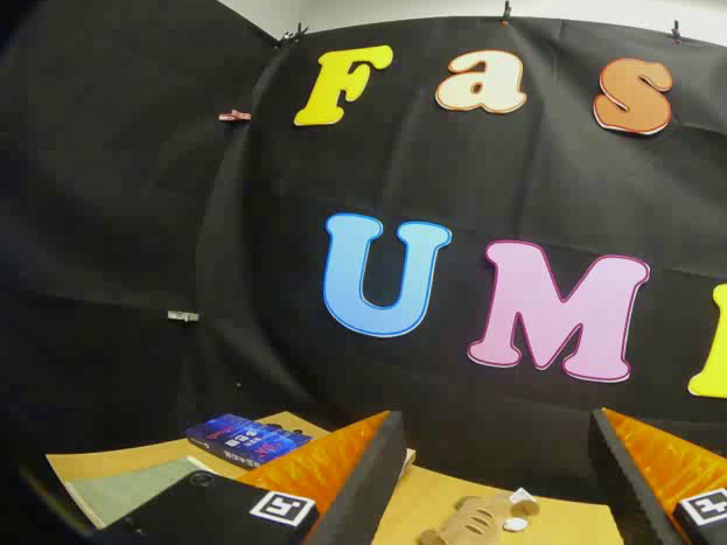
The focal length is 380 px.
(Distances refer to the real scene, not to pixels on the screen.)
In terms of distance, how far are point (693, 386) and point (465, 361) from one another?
52.4cm

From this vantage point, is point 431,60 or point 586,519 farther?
point 431,60

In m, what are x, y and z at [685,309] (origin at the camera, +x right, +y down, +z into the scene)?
(0.644, 0.100, 0.577)

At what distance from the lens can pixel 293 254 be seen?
1101mm

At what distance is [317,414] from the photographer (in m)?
1.040

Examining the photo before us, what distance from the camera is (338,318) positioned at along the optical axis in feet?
3.266

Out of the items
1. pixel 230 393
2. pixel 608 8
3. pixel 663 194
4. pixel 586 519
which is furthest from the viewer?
pixel 230 393

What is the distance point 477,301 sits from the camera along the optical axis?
31.81 inches

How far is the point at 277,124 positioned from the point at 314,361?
88.5 cm

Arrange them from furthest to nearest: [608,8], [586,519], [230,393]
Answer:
[230,393], [608,8], [586,519]

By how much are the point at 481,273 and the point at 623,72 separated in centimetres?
69.3

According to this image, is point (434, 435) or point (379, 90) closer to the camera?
point (434, 435)

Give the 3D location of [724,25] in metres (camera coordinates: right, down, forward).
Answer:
(0.961, -0.894, 0.508)

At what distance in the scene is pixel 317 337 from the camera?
1.035m

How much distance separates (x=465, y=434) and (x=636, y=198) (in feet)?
2.407

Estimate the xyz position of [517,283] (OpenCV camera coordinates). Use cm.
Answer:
(32.4, 2.7, 76.6)

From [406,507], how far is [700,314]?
0.766 m

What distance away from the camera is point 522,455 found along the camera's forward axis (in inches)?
28.67

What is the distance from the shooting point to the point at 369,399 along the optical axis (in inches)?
36.96

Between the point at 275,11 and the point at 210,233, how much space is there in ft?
3.800

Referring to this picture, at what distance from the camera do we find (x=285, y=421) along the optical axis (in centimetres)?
97.5

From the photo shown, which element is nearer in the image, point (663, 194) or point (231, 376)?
point (663, 194)

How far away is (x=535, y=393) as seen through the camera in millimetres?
729
